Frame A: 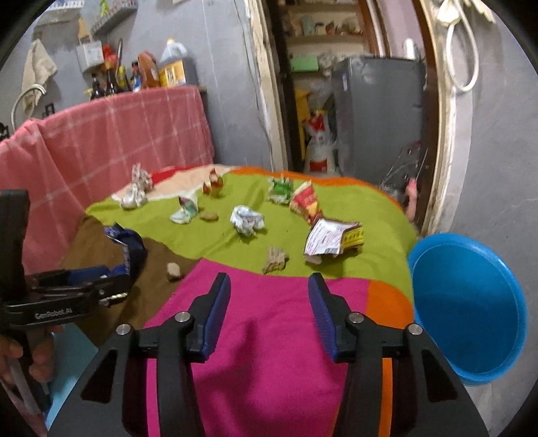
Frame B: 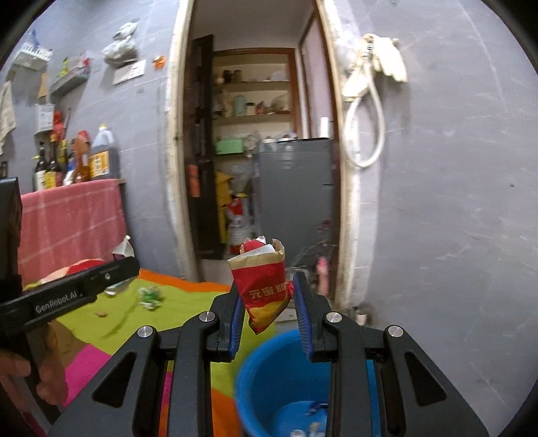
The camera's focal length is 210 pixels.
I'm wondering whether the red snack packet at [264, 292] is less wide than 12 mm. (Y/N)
N.
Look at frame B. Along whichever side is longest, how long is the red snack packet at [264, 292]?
About 46 mm.
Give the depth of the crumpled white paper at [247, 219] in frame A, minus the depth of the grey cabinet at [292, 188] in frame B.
-898 mm.
